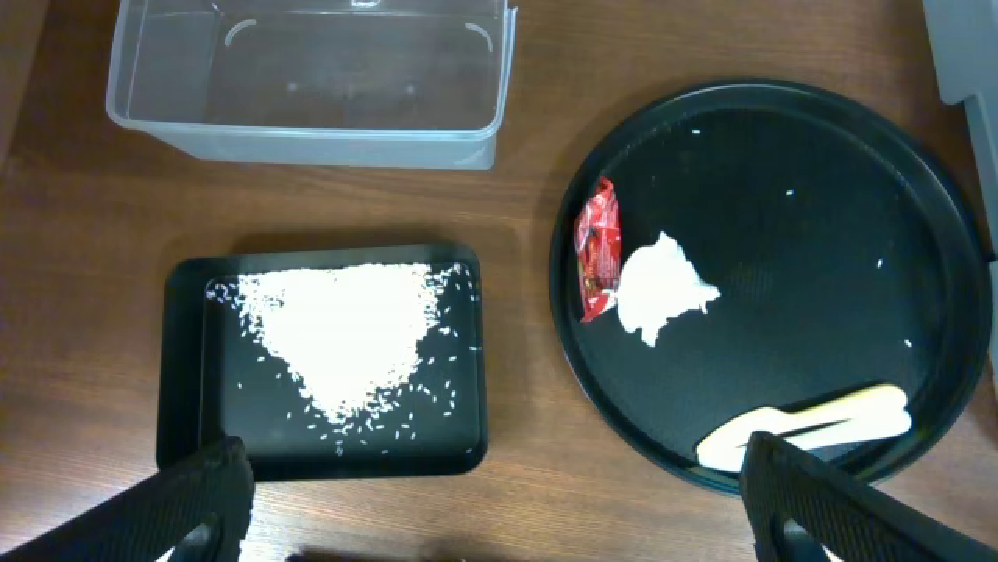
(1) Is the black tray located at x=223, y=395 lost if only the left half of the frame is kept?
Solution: no
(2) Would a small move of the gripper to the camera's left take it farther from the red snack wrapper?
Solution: yes
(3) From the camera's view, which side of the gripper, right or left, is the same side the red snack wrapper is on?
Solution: right
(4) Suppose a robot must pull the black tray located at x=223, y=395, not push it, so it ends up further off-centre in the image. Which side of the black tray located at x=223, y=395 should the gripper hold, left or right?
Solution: left
